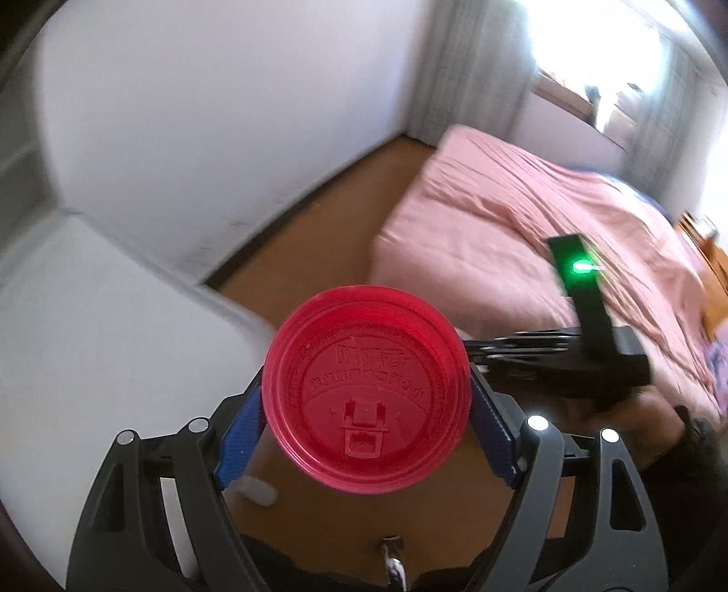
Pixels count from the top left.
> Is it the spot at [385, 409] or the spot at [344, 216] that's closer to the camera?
The spot at [385, 409].
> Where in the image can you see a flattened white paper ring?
Not found.
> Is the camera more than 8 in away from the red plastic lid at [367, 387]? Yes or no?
No.
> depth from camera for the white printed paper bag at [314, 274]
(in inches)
No white printed paper bag visible.
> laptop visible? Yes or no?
No.
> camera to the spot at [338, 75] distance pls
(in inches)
39.6 in.
